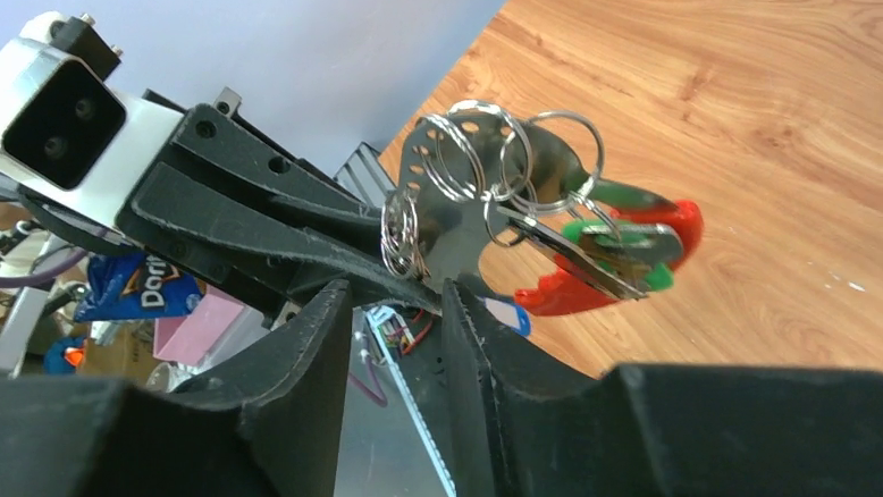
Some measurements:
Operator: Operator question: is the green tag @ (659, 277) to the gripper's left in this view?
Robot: no
